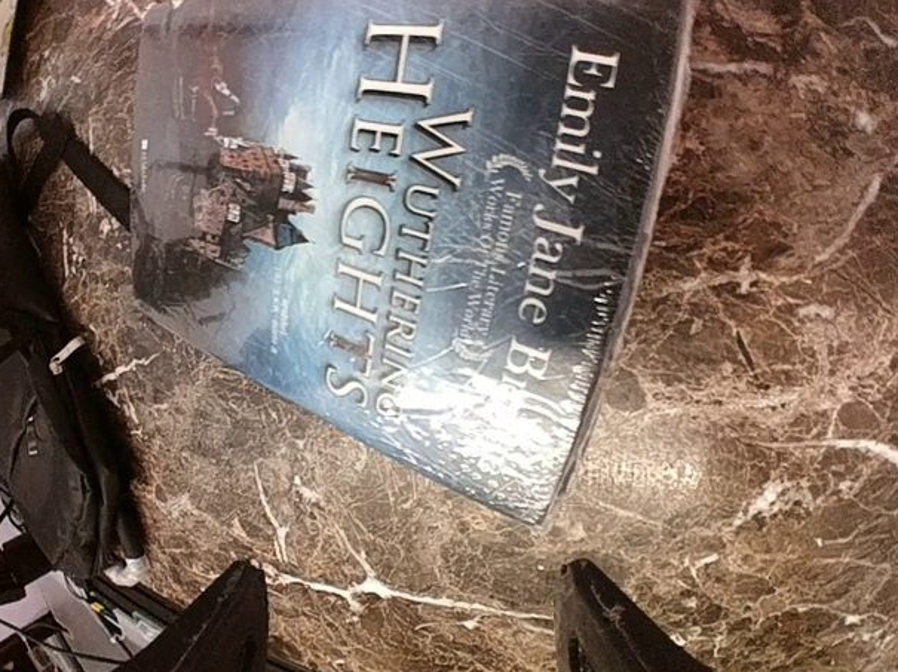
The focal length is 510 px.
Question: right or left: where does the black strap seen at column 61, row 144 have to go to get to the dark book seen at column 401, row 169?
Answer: Right.

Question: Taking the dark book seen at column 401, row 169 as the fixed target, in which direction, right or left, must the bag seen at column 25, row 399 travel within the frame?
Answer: Right.

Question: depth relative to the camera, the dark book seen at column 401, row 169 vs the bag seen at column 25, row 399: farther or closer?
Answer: Closer.

